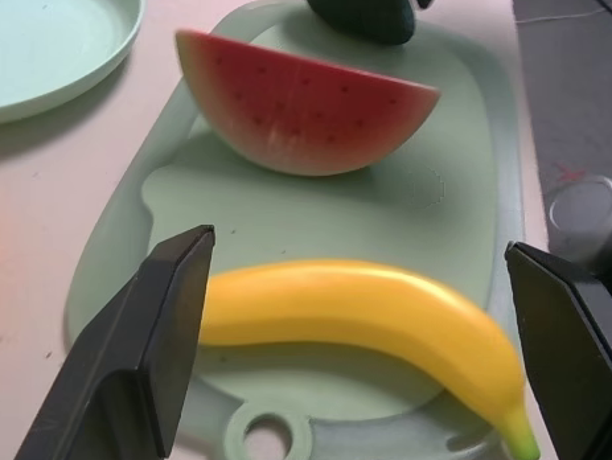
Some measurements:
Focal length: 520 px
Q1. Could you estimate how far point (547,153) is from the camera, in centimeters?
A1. 146.5 centimeters, roughly.

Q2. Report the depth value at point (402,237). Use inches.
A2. The depth is 10.6 inches.

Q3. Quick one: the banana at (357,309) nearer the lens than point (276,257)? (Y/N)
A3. Y.

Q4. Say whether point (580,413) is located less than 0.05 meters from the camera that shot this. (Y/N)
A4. N.

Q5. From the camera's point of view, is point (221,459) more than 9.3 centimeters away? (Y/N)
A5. Y.

